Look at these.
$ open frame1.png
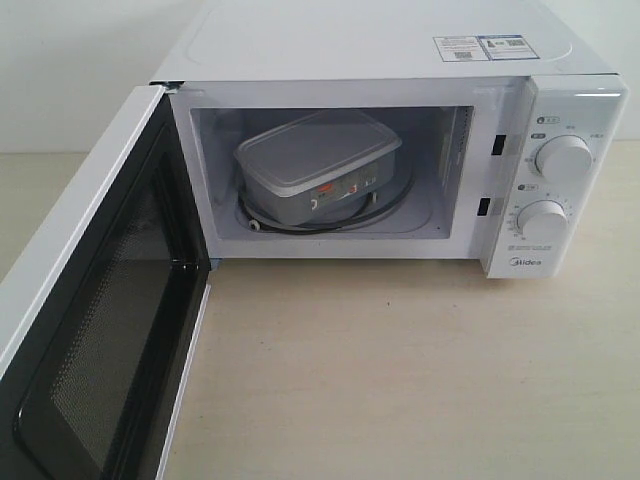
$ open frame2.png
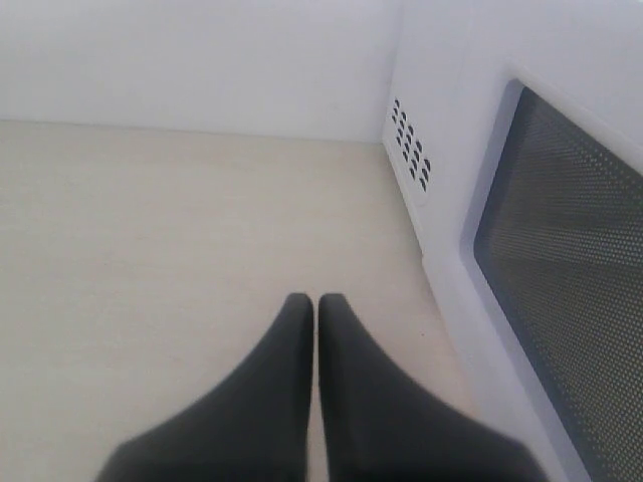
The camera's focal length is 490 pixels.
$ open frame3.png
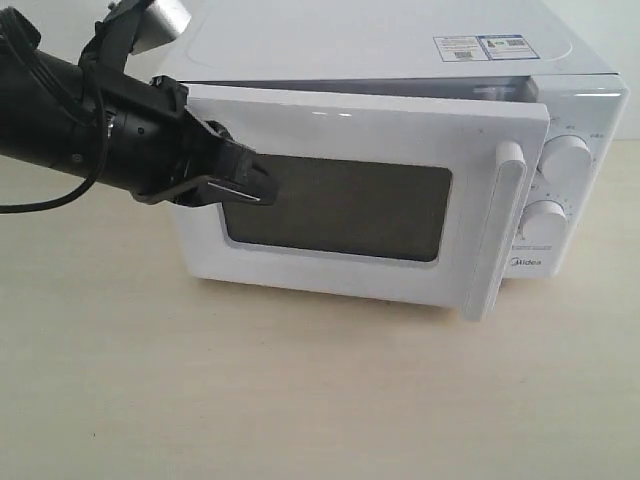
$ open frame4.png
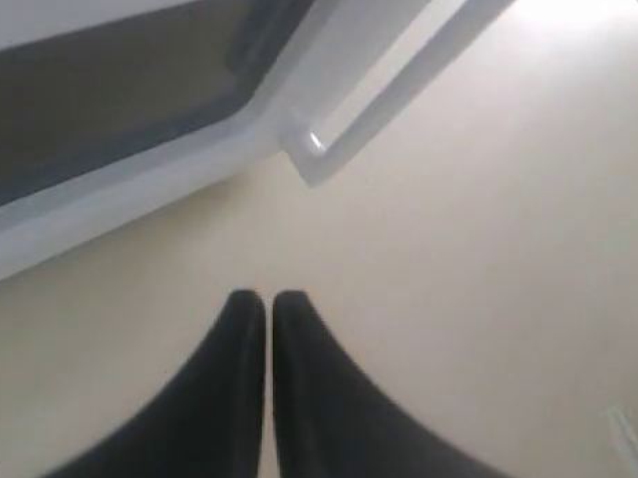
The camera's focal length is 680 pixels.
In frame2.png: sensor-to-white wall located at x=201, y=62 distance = 24.5 inches
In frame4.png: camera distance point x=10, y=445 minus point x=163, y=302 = -2.2 inches
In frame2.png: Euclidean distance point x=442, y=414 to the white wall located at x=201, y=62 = 24.5 inches
